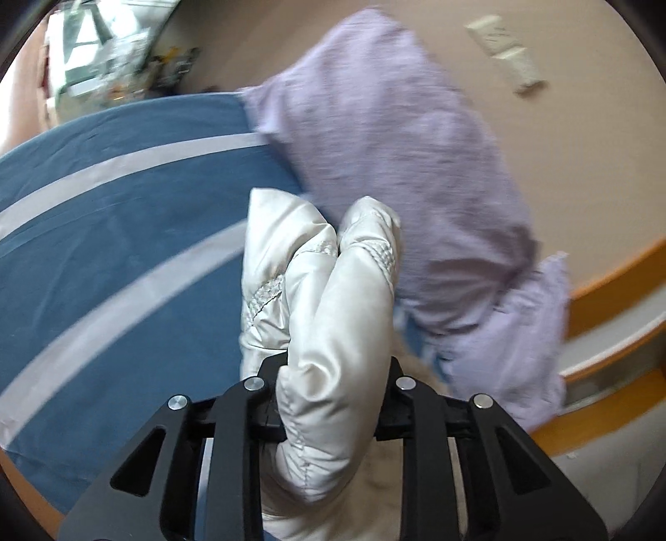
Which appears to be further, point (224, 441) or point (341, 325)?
point (341, 325)

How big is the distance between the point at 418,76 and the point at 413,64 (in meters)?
0.027

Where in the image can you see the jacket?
(329, 316)

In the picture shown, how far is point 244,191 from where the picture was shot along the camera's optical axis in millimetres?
303

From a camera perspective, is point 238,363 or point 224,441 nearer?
point 224,441

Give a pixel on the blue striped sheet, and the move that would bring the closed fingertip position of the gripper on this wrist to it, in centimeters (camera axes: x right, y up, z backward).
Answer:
[125, 250], offset (-17.6, 5.2, -3.6)

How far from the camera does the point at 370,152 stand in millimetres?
356

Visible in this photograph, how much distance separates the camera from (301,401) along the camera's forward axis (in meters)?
0.061

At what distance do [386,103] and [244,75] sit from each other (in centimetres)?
45.4

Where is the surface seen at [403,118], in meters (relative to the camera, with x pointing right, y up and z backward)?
(0.110, 0.232, -0.332)

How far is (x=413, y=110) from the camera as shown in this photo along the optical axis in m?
0.326

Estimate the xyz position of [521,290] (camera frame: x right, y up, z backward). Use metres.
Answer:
(0.425, -0.044, -0.459)

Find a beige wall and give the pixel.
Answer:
(582, 146)

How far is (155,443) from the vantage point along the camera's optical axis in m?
0.048

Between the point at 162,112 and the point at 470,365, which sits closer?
the point at 162,112

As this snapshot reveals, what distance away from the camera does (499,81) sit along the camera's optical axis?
13.07 inches

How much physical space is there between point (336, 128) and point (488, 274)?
384 mm

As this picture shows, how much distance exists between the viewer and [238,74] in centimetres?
51.3

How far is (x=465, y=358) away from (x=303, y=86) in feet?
2.069

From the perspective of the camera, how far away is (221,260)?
0.801 feet
